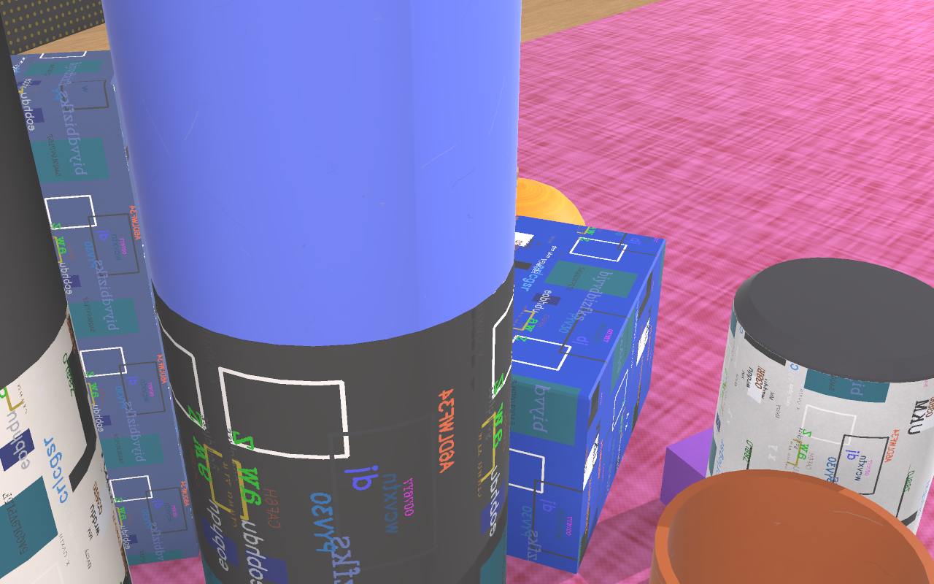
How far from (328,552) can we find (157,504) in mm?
140

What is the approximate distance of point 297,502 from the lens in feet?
0.74

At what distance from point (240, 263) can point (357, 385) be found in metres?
0.04

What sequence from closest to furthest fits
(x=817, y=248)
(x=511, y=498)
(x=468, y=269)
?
(x=468, y=269), (x=511, y=498), (x=817, y=248)

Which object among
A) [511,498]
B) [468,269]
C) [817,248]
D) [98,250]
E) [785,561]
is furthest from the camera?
[817,248]

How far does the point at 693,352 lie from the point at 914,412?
221 millimetres

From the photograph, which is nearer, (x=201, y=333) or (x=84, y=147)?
(x=201, y=333)

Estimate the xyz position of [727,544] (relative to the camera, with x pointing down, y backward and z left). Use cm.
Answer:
(7.1, -27.4, -7.3)

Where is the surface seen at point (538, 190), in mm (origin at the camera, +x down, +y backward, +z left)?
(-50, -483, -35)

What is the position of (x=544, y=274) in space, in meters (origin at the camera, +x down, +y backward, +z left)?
(-0.007, -0.390, -0.031)

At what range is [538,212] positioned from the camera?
0.47 m

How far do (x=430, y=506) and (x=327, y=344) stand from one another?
0.05 meters

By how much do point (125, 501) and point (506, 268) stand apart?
192 mm

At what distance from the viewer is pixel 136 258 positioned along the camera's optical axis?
301 mm

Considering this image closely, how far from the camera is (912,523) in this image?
292 millimetres

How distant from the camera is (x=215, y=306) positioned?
0.20 metres

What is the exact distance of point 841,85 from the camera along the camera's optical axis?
857 mm

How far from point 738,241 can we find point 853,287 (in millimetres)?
305

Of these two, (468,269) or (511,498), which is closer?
(468,269)

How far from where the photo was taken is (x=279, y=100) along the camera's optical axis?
0.18 meters

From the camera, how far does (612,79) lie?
34.38 inches

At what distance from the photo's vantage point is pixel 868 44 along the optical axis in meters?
0.97
